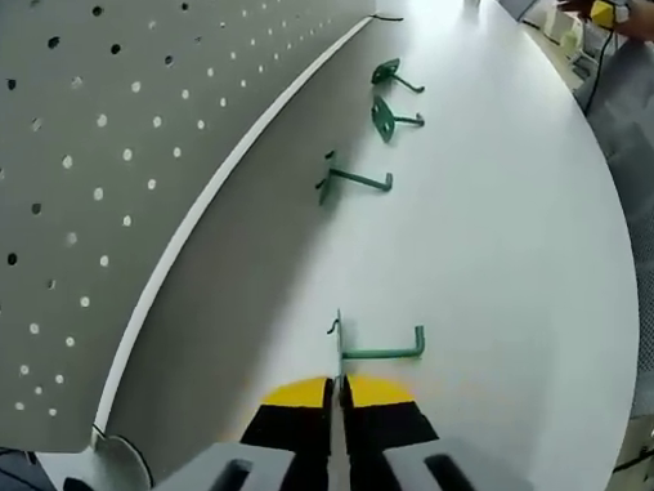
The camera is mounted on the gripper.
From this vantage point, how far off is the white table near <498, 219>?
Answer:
151 mm
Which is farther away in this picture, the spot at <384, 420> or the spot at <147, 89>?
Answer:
The spot at <147, 89>
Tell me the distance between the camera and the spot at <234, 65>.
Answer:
157 mm
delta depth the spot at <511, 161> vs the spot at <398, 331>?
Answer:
45 mm
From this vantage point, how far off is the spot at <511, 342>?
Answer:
116 mm
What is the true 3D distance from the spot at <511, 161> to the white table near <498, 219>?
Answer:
66 mm
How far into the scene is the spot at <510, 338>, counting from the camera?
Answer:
117 mm
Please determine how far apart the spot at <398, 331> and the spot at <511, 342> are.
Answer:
66 mm
